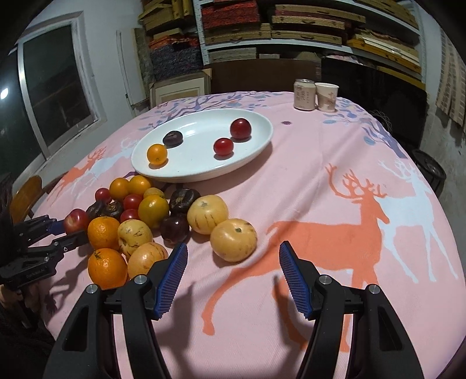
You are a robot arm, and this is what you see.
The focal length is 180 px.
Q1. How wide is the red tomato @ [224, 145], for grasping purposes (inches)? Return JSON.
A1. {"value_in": 1.2}

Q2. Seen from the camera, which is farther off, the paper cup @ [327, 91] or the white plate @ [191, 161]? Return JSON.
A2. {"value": "paper cup"}

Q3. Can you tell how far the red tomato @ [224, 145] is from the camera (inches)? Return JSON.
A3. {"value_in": 10.3}

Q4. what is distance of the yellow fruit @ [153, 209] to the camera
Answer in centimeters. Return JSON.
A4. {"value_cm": 17.8}

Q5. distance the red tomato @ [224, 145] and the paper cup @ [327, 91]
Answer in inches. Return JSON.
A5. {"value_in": 14.7}

